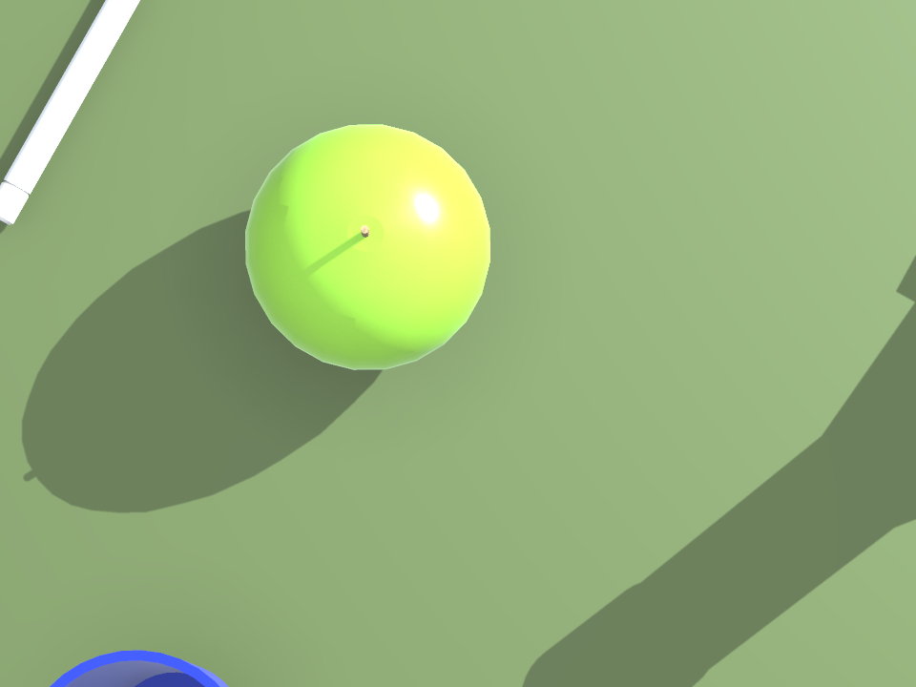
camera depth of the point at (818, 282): 80.1cm.
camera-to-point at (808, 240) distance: 80.2cm.
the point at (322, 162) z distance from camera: 73.5cm.
